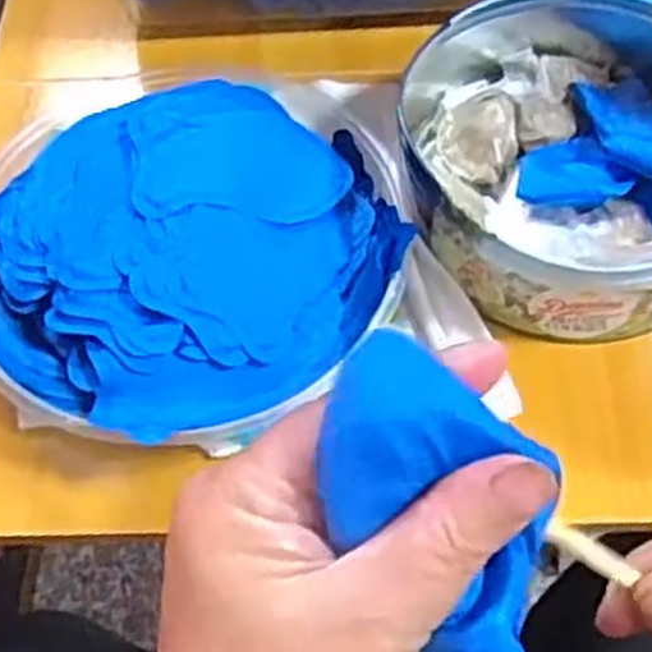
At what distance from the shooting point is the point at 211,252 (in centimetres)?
48.6

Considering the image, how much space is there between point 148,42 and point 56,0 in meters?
0.078

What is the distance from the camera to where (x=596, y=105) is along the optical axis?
550 mm

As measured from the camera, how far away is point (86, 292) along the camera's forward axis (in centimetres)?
47.2

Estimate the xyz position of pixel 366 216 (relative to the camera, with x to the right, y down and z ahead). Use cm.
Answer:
(2.2, -6.1, 53.4)

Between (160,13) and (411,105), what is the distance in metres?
0.178

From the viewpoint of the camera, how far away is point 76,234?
0.485 m

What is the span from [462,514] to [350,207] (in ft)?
1.047

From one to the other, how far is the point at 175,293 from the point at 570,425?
0.208 meters

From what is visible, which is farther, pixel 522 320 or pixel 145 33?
pixel 145 33

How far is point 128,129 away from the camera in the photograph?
50.9cm

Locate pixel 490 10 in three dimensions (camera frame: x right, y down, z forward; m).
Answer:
(0.091, -0.174, 0.523)

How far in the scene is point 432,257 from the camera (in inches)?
20.28

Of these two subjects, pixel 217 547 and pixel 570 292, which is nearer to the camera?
pixel 217 547

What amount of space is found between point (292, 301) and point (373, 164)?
0.307 ft

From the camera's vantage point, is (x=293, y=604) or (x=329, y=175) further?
(x=329, y=175)

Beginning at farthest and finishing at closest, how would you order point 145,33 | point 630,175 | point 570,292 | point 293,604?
point 145,33 → point 630,175 → point 570,292 → point 293,604

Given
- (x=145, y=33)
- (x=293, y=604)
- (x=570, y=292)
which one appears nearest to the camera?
(x=293, y=604)

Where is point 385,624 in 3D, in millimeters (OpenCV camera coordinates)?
(14, 69, 228)

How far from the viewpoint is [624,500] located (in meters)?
0.466

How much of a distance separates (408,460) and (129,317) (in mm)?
258

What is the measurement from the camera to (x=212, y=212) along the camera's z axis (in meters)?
0.494

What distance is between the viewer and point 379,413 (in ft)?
0.790
